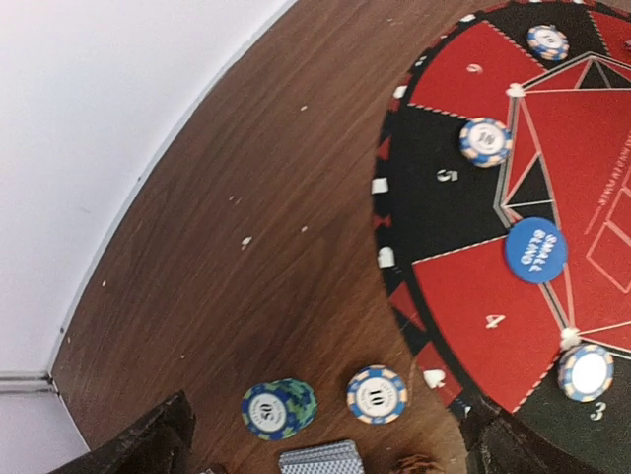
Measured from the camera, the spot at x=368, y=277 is 0.25 meters away.
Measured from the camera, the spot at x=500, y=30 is 0.25 meters away.
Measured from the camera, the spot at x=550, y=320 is 0.19 meters away.
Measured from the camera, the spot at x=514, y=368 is 0.20 meters away.
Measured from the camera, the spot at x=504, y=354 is 0.20 meters away.
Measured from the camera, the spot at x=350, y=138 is 0.28 meters away.
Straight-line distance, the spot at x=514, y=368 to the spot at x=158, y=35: 0.46 meters.
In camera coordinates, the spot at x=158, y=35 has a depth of 0.28 meters.
